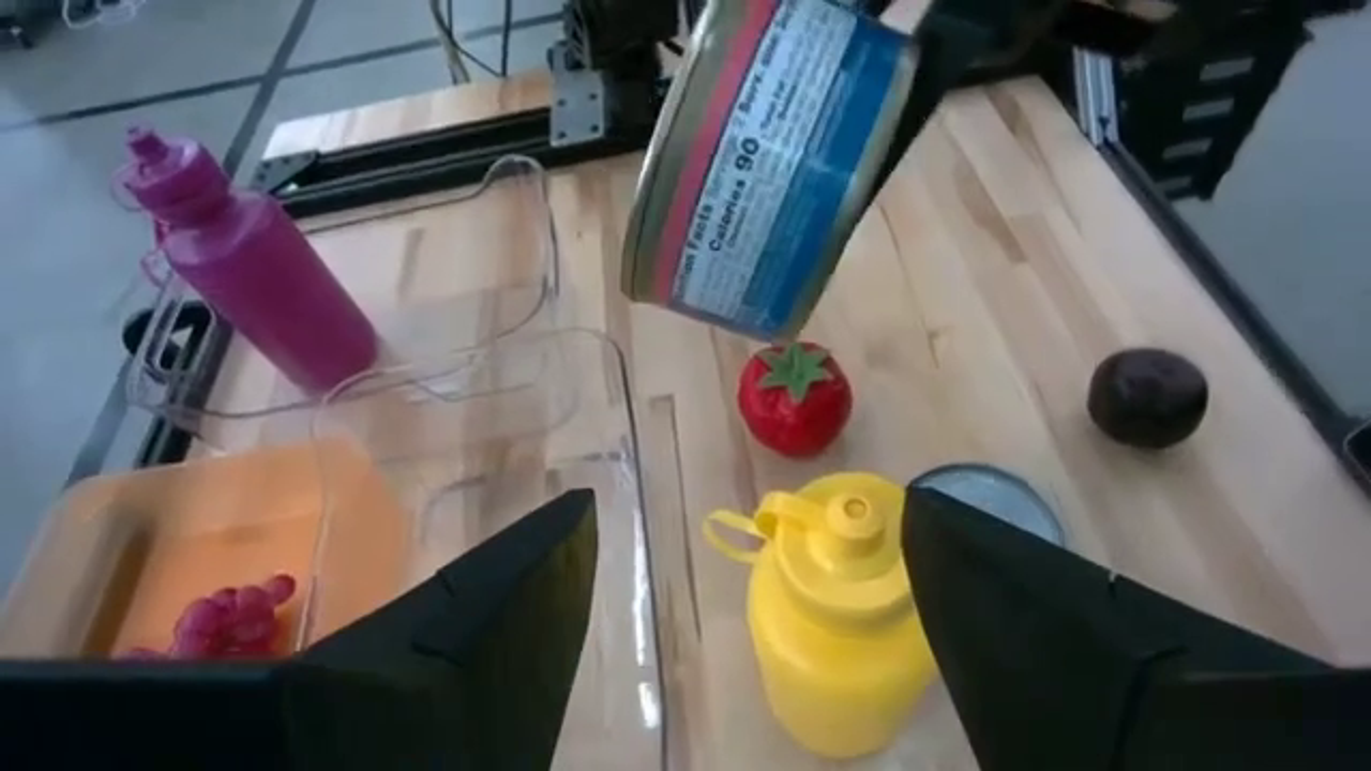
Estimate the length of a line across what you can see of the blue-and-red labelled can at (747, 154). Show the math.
Actual span ~ 4.6 cm
Endpoints: (656, 125), (870, 194)
Apparent span = sqrt((870 - 656)**2 + (194 - 125)**2) = 225 px
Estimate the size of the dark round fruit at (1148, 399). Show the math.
Actual span ~ 5.4 cm
Endpoints: (1148, 350), (1148, 448)
Apparent span = 448 - 350 = 98 px
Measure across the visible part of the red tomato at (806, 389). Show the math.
Actual span ~ 5.9 cm
Endpoints: (750, 427), (838, 369)
Apparent span = sqrt((838 - 750)**2 + (427 - 369)**2) = 105 px
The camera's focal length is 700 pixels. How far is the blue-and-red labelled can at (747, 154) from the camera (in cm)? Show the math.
Depth = focal length * actual span / apparent span = 700 * 4.6 / 225 = 14.3 cm
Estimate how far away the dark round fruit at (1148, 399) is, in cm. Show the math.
Depth = focal length * actual span / apparent span = 700 * 5.4 / 98 = 38.6 cm
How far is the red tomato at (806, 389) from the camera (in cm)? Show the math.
Depth = focal length * actual span / apparent span = 700 * 5.9 / 105 = 39.3 cm
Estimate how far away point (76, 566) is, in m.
0.413
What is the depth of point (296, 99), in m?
2.634
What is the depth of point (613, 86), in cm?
61.5
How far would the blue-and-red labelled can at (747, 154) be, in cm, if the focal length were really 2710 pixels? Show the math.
Depth = focal length * actual span / apparent span = 2710 * 4.6 / 225 = 55.4 cm
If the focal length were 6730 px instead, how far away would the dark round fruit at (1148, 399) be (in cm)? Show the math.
Depth = focal length * actual span / apparent span = 6730 * 5.4 / 98 = 370.8 cm
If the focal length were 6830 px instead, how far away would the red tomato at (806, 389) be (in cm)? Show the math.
Depth = focal length * actual span / apparent span = 6830 * 5.9 / 105 = 383.8 cm
